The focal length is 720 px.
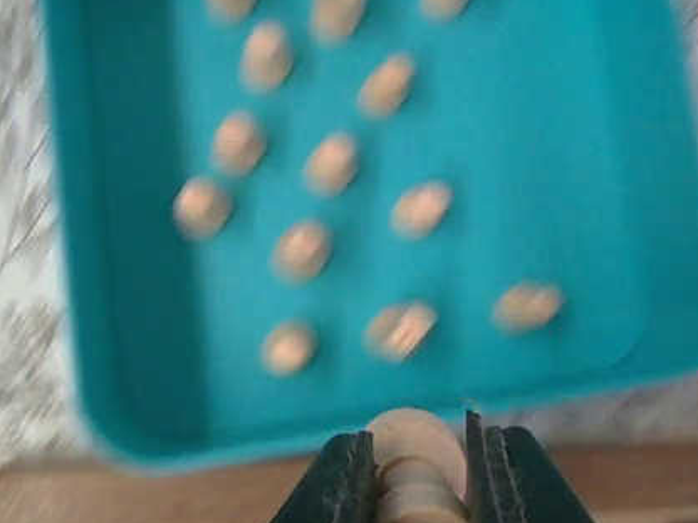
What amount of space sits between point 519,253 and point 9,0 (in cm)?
19.5

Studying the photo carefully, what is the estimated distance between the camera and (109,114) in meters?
0.24

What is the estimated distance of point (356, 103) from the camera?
253mm

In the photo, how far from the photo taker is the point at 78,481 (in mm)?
215

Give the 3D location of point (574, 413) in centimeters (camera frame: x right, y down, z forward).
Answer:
(8.1, 5.4, 25.4)

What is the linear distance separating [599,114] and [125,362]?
7.36 inches

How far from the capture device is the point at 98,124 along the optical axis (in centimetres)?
24.4

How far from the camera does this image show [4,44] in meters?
0.25

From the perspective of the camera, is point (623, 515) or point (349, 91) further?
point (349, 91)

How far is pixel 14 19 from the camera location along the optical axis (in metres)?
0.25

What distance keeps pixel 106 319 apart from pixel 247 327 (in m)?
0.04

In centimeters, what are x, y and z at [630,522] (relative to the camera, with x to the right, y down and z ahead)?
(9.0, 8.3, 22.6)

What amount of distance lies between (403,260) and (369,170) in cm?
3.4

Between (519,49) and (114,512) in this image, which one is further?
(519,49)

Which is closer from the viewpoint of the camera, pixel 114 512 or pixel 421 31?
pixel 114 512

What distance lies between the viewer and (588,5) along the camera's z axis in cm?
26.2

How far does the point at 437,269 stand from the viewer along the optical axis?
250 millimetres

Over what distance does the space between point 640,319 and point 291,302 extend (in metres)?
0.12

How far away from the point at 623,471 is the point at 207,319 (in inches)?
5.63

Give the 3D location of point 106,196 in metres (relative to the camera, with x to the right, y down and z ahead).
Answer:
(-0.079, -0.021, 0.243)

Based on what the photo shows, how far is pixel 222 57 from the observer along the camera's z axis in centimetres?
24.9
